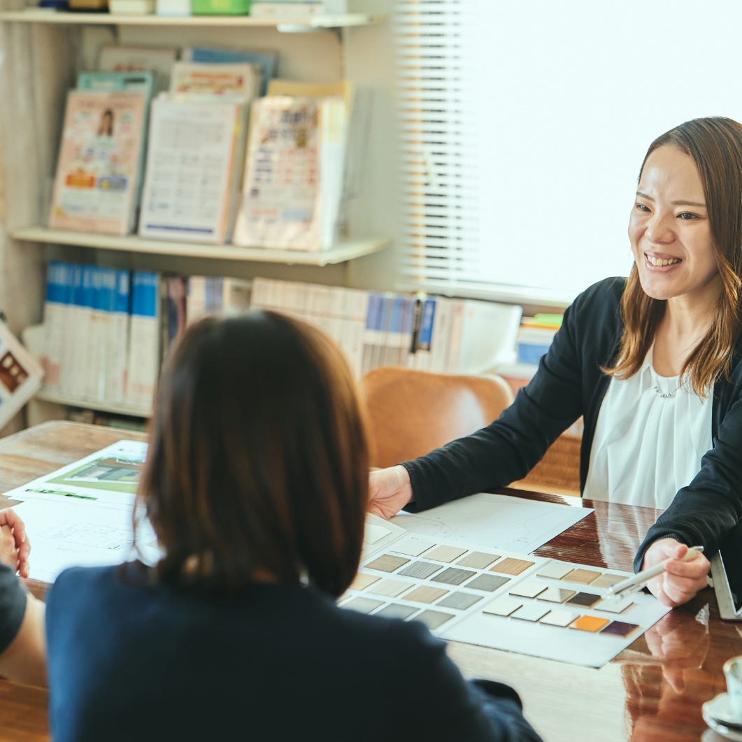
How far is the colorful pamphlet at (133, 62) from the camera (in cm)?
371.3
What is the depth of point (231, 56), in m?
3.578
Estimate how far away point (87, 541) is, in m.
1.849
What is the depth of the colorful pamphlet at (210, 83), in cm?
353.5
